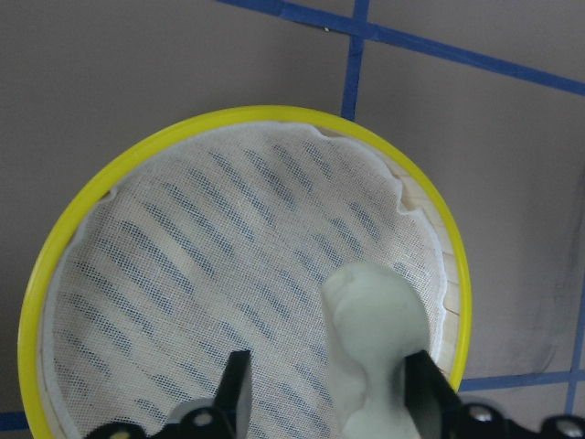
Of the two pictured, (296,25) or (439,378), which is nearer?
(439,378)

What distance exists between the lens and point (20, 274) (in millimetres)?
214

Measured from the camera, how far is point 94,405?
209 mm

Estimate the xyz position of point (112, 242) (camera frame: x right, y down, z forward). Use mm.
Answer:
(-90, 12, 208)

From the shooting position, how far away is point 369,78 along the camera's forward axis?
0.888 ft

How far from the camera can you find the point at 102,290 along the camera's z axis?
0.209 metres

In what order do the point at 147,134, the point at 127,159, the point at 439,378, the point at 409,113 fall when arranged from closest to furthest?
the point at 439,378
the point at 127,159
the point at 147,134
the point at 409,113

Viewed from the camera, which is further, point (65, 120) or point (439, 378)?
point (65, 120)

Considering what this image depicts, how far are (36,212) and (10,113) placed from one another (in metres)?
0.050

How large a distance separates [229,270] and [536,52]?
0.911ft

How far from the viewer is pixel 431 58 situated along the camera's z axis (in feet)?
0.936

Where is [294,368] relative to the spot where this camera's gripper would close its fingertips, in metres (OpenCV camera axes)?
(-0.013, 0.029, 0.087)

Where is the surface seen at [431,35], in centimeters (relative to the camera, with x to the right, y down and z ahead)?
(9.1, -12.3, 28.3)

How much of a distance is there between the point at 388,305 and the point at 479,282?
0.161 m

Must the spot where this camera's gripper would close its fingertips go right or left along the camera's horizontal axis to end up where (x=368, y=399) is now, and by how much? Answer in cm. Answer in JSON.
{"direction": "right", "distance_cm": 2.0}

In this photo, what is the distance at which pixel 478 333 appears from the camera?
32.0cm

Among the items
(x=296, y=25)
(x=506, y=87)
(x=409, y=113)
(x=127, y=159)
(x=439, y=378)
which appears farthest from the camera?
(x=506, y=87)

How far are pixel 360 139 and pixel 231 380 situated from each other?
0.442 ft

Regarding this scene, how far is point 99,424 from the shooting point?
210 millimetres

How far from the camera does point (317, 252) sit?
244mm

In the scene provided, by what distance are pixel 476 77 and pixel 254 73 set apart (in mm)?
162

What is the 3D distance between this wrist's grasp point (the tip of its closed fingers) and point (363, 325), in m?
0.032

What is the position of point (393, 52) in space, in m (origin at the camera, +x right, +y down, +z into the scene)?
(0.063, -0.108, 0.275)

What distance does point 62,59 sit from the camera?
21.3 centimetres

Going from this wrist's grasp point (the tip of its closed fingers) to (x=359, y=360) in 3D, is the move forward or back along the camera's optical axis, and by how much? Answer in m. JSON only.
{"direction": "forward", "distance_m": 0.025}

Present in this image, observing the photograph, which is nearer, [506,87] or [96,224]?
[96,224]
